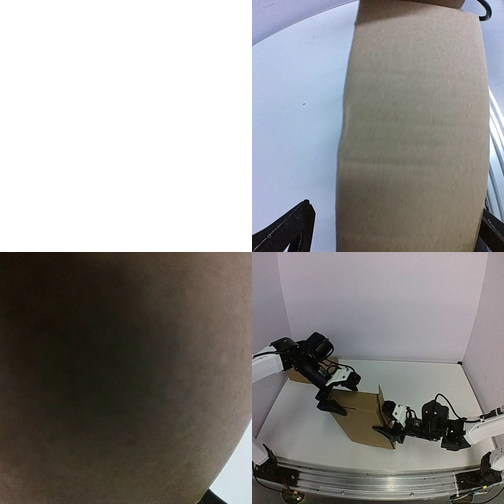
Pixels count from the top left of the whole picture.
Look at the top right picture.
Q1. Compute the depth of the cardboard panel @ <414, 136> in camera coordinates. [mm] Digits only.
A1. 69

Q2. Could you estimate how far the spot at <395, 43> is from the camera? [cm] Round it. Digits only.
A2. 8

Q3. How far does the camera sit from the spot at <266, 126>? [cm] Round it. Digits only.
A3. 43

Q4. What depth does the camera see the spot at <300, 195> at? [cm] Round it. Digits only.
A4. 35

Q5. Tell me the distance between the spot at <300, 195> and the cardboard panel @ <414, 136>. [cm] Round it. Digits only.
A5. 37

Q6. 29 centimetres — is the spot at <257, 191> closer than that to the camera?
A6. No

